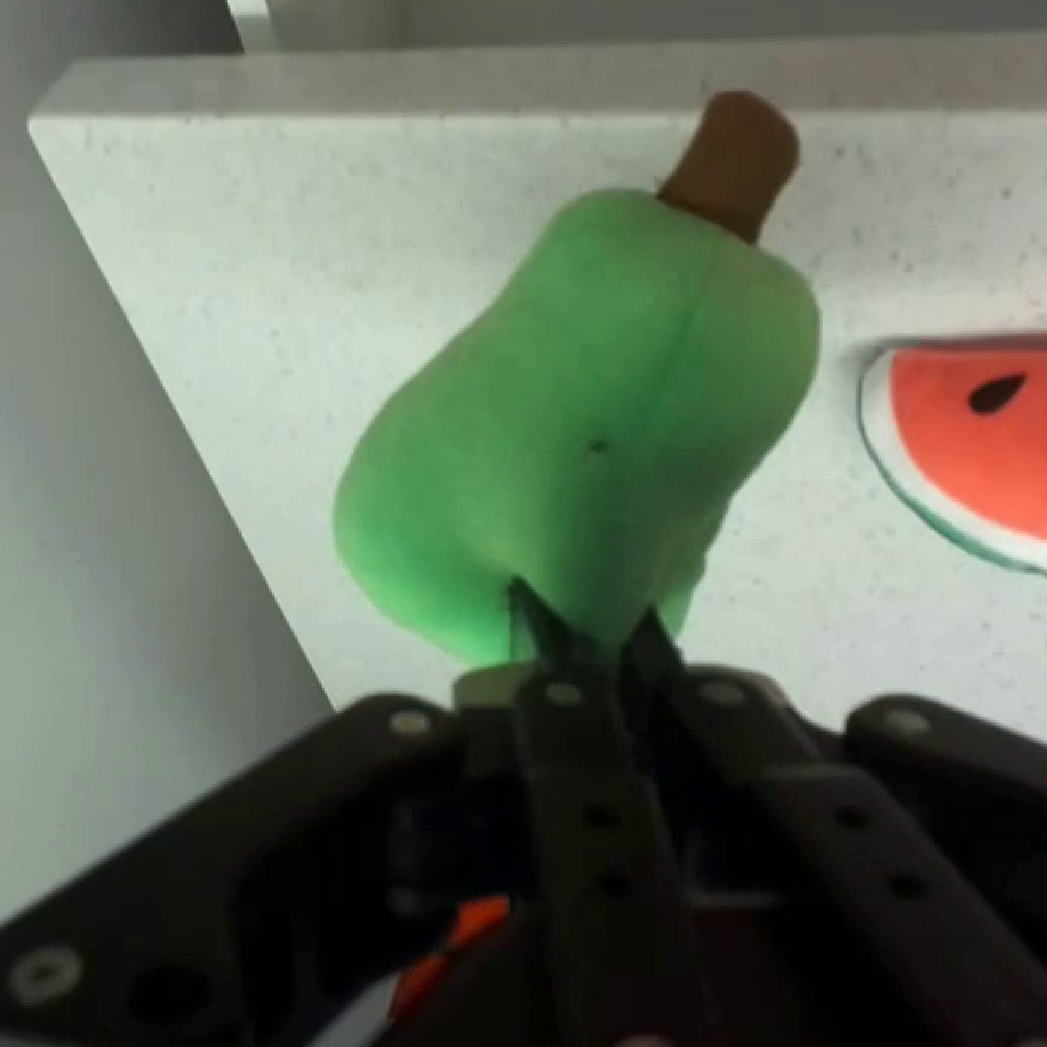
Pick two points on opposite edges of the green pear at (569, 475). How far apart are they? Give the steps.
Physical span: about 7.4 cm
Opposite edges: (422, 638), (770, 255)
Apparent span = sqrt((770 - 422)^2 + (638 - 255)^2) = 517 px
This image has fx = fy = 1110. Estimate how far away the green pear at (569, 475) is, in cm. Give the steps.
Distance = focal length * physical span / apparent span = 1110 * 7.4 / 517 = 15.9 cm
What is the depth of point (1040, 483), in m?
0.22
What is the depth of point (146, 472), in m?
0.51
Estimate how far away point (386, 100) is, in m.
0.27
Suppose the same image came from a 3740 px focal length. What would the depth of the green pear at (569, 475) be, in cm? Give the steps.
Distance = focal length * physical span / apparent span = 3740 * 7.4 / 517 = 53.5 cm
